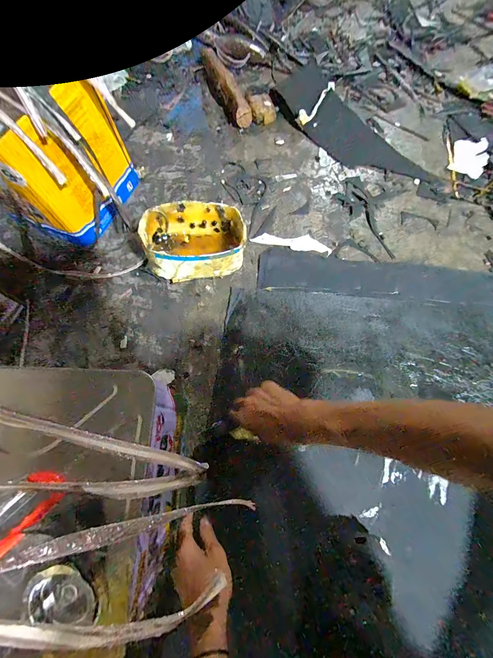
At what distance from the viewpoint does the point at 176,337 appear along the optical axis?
0.564 meters

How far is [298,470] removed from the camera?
0.484 m

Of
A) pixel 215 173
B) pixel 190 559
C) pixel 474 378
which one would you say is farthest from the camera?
pixel 215 173

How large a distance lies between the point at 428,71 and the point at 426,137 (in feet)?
0.942

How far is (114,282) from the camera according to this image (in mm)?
599

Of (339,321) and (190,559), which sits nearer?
(190,559)

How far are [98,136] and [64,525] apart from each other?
2.091 feet

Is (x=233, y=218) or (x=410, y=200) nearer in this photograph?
(x=233, y=218)

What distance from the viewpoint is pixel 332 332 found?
555mm

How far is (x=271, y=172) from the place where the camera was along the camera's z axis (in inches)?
27.94

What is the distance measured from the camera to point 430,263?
2.024 feet

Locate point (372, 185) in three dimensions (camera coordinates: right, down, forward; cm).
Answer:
(31.6, -36.0, 69.4)

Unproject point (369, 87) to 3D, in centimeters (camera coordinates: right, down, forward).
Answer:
(36.9, -72.6, 83.3)

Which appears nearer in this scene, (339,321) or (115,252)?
(339,321)

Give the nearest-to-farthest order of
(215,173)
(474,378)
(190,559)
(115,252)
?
(190,559), (474,378), (115,252), (215,173)

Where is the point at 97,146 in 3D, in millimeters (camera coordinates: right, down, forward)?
(-293, -357, 544)

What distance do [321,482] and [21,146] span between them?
28.79 inches

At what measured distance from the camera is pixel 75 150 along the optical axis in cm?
46.0

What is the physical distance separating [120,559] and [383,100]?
3.776ft

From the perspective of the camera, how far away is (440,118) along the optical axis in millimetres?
771

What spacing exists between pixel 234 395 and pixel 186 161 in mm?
606

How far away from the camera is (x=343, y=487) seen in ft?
1.529

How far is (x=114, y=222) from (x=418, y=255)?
0.704m
